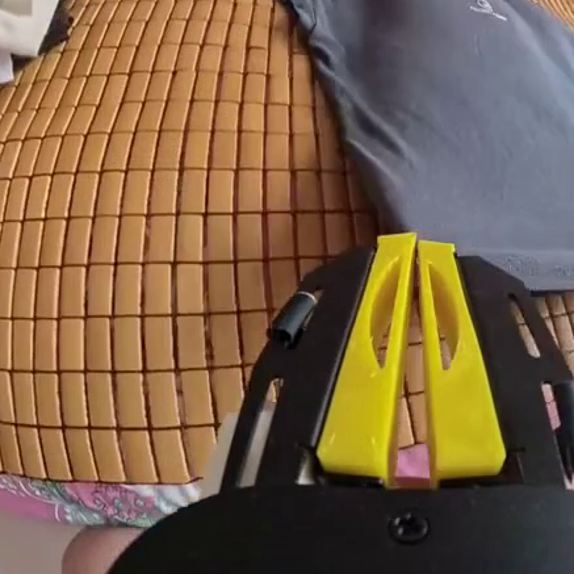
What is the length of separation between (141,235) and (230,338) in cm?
13.0

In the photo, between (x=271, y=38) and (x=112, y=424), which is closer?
(x=112, y=424)

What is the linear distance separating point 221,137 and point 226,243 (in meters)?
0.120

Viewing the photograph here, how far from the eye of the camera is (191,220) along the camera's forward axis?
1.200 ft

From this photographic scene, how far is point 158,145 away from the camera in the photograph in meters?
0.384

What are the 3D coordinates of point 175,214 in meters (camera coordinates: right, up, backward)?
(-0.114, 0.067, -0.370)

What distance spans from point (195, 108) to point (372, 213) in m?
0.236

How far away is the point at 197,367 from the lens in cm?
33.6

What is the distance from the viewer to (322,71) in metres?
0.417

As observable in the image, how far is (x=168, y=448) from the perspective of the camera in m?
0.315

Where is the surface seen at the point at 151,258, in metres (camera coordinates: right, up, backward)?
(-0.131, 0.024, -0.355)

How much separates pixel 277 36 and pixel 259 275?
332mm

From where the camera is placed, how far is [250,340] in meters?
0.345

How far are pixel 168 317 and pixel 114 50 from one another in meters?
0.351

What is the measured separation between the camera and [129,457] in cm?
31.2

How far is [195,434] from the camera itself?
31.9 centimetres

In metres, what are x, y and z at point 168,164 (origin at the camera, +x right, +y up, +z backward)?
(-0.129, 0.120, -0.376)

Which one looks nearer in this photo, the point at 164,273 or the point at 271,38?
the point at 164,273

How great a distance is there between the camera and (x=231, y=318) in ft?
1.146

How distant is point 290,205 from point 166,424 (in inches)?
9.35
